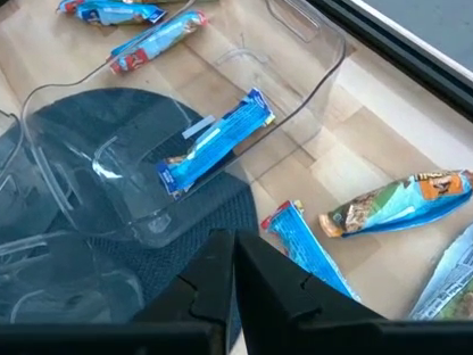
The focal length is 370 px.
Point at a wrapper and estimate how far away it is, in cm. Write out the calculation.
Pixel: (416, 199)
Edge pixels: (394, 181), (409, 226)
Size in pixels = √((409 - 394)² + (226 - 181)²) = 47 px
Physical size ≈ 4.0 cm
Depth = focal length · physical size / size in pixels = 370 · 4.0 / 47 = 31.5 cm
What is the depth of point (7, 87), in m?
0.507
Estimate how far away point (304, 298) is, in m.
0.066
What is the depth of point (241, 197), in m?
0.362
